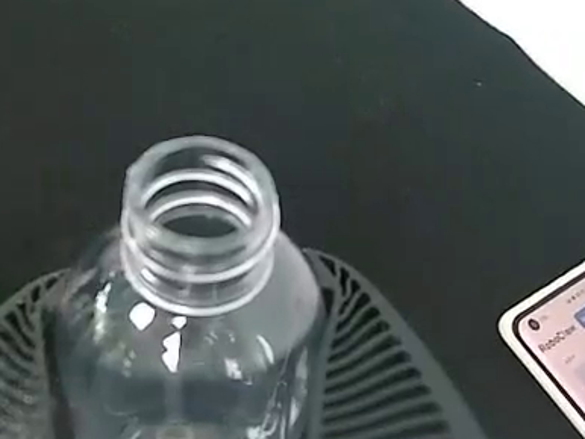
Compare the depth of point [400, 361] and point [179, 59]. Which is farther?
Point [179, 59]
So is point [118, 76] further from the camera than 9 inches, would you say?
Yes
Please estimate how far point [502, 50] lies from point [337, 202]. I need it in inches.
5.8 inches
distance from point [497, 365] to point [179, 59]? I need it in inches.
7.8 inches
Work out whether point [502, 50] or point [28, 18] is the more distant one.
Point [502, 50]
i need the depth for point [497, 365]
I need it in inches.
11.6 inches
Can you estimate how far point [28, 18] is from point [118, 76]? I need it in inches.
2.3 inches
